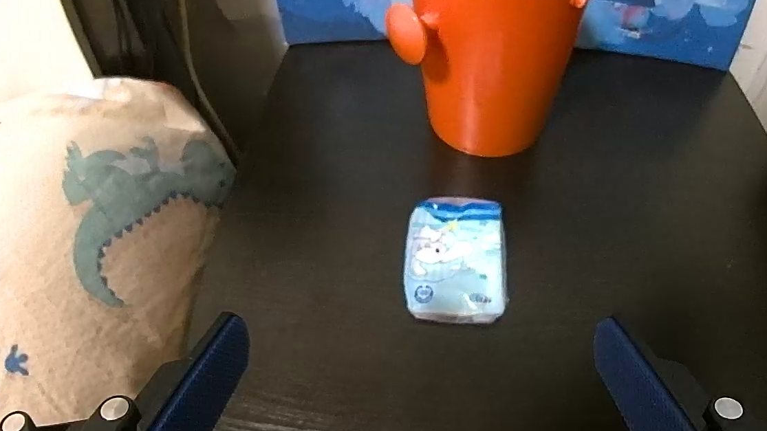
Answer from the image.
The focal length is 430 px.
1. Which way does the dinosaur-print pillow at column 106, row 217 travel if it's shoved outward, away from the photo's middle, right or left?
left
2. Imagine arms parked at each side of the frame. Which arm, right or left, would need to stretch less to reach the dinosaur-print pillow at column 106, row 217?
left
